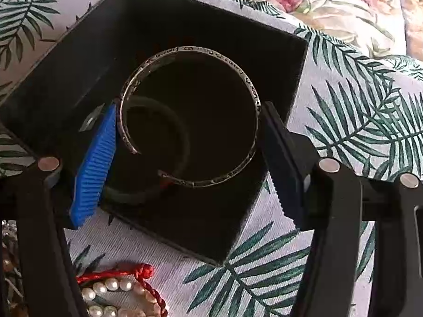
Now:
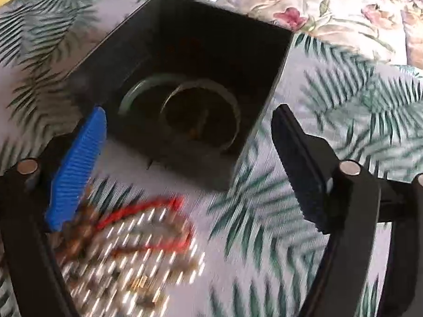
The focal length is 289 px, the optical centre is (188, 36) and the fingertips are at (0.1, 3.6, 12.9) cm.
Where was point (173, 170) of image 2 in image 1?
[143, 229]
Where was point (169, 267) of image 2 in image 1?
out of view
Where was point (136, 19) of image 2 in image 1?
[101, 11]
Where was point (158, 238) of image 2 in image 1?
[125, 311]
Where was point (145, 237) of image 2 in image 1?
[108, 310]
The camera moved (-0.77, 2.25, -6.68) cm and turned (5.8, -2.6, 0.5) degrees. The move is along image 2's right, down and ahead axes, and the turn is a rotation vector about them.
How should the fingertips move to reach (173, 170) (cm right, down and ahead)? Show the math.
In image 1: (143, 229)
Lens distortion: too large to triangulate
Depth by eye ≈ 18.2 cm
Right of the camera ≈ -1.0 cm
Down from the camera ≈ 9.2 cm
Offset = (right, down, depth) − fingertips = (-1.0, 9.2, 18.2) − (0.1, 3.6, 12.9) = (-1.1, 5.6, 5.3) cm
Between the fingers? no
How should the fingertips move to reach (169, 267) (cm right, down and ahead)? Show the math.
In image 1: out of view, so can't triangulate
Depth by eye ≈ 13.0 cm
Right of the camera ≈ -1.1 cm
Down from the camera ≈ 13.7 cm
Offset = (right, down, depth) − fingertips = (-1.1, 13.7, 13.0) − (0.1, 3.6, 12.9) = (-1.2, 10.1, 0.1) cm
Between the fingers? no
